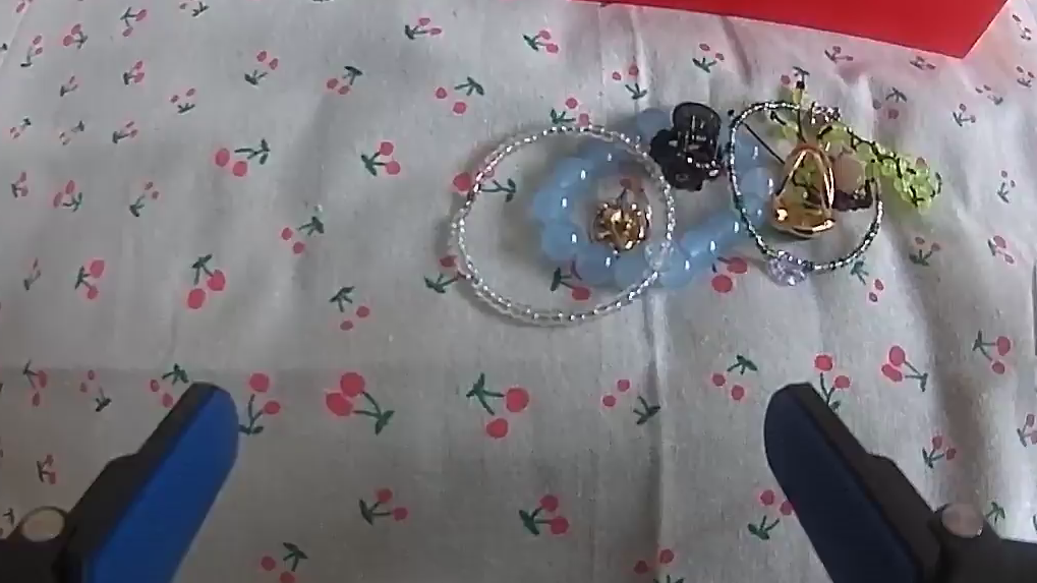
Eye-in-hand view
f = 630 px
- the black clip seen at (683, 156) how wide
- Probably around 2.0 cm.
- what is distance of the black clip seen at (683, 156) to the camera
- Roughly 17.7 cm.
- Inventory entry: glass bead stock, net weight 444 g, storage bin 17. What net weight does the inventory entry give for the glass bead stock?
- The entry gives a net weight of 444 g.
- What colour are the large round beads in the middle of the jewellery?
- The large round beads are light blue.
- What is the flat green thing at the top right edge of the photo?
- The flat thing at the top right edge is red, not green.
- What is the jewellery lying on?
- The jewellery is lying on a pale cloth with a cherry print.
